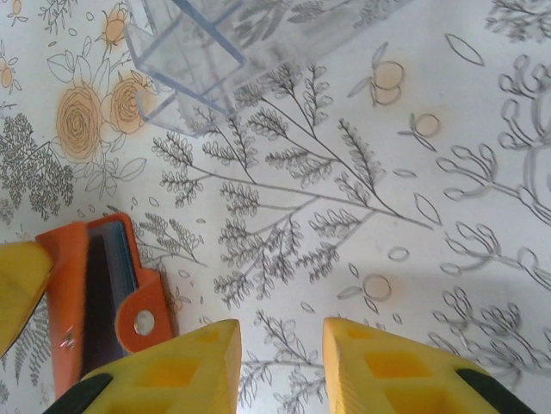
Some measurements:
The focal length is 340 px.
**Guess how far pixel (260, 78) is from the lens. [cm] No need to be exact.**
Roughly 13 cm

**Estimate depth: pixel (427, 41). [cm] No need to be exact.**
Roughly 10 cm

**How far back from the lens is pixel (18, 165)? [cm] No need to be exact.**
Roughly 21 cm

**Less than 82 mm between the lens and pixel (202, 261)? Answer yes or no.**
No

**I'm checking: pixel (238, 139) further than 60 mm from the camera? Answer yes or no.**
Yes

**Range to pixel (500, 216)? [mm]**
Roughly 96 mm

